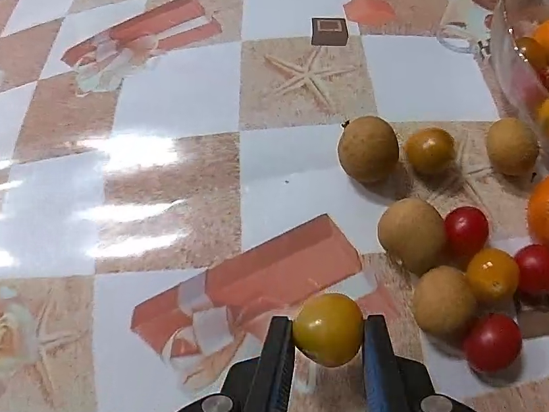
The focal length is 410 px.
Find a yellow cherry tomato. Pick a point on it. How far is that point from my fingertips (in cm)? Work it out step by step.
Where the fingertips would meet: at (327, 328), depth ≈ 13.1 cm
Yellow cherry tomato: at (328, 329), depth ≈ 10.6 cm
Ahead = object depth - fingertip depth = 10.6 - 13.1 = -2.5 cm
Right of the fingertips ≈ 0.0 cm
Down from the fingertips ≈ -0.6 cm
Straight-line distance = √(ahead² + right² + down²) = √((-2.5)² + 0.0² + (-0.6)²) = 2.6 cm
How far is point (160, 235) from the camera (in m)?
0.159
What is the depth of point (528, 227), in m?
0.160
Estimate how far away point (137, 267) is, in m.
0.153
